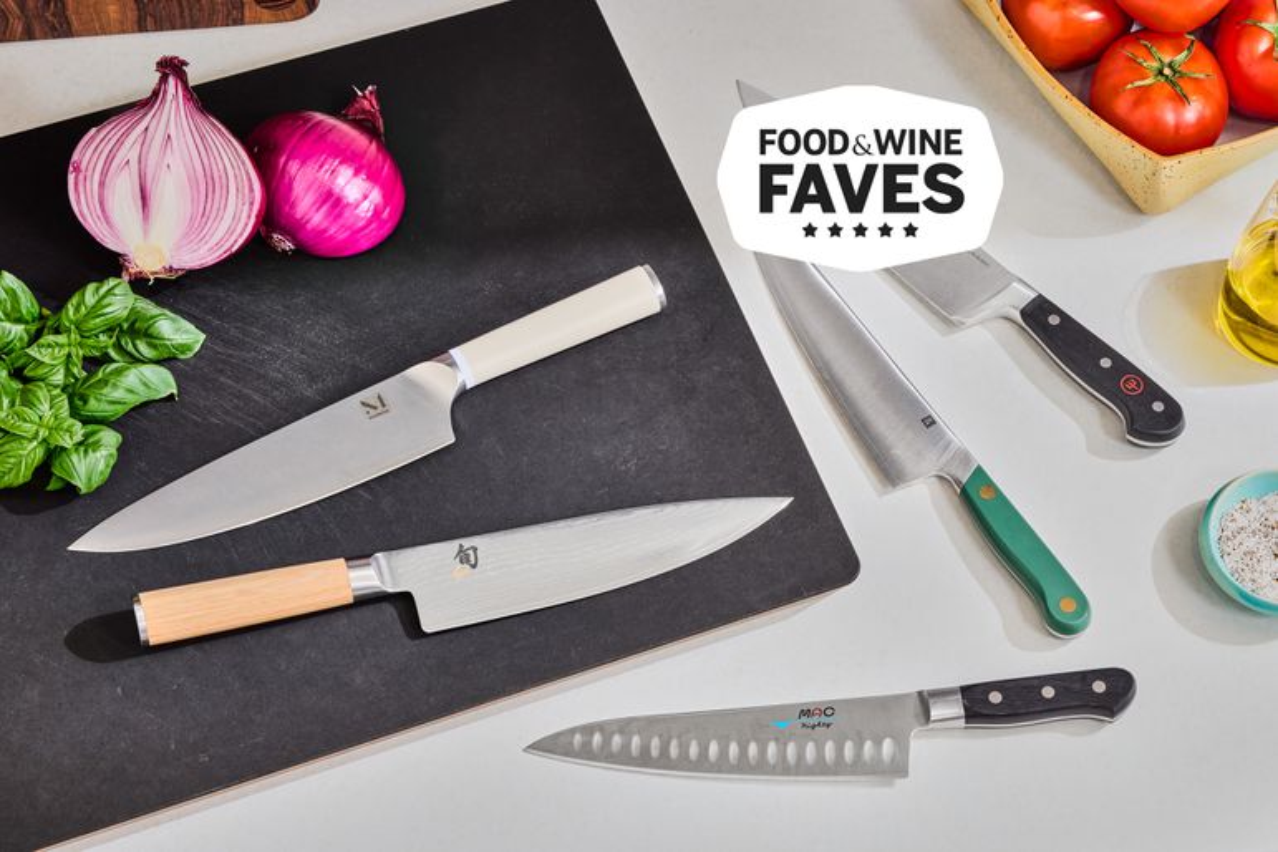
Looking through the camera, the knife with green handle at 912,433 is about 110.8 cm away.
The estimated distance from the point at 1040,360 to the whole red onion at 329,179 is 40.6 cm.
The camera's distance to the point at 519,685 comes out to 104.7 cm.
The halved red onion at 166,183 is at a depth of 110.1 cm.
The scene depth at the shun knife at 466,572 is 104.6 cm.
